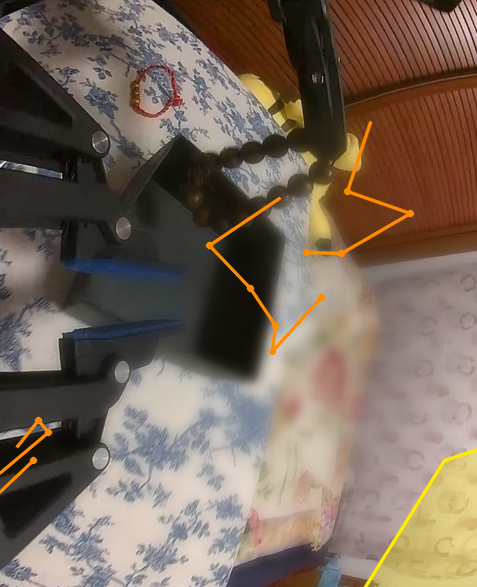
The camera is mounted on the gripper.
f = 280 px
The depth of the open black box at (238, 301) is 231mm.
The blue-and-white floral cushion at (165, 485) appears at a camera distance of 179mm.
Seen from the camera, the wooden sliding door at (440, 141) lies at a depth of 675mm.
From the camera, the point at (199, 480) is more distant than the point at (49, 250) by 54mm.
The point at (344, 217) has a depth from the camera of 1179mm.
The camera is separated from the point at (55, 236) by 152mm.
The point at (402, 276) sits 2040mm from the camera.
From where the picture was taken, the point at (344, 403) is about 1101mm away.
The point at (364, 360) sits 1258mm from the camera.
